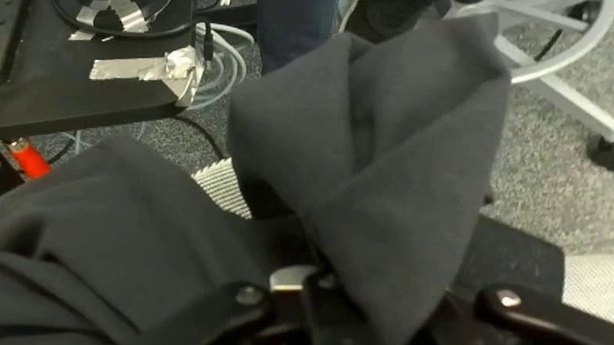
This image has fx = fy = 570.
From this vantage point, how far off is pixel (579, 183) in inches? Answer: 49.1in.
What's the depth of pixel (547, 212) in this frame in inches? Answer: 47.8in.
how far apart pixel (579, 183) and pixel (409, 264)
Answer in inches. Answer: 49.2in.
Tell me the distance from the viewpoint to pixel (531, 76). Answer in inches. Answer: 41.8in.
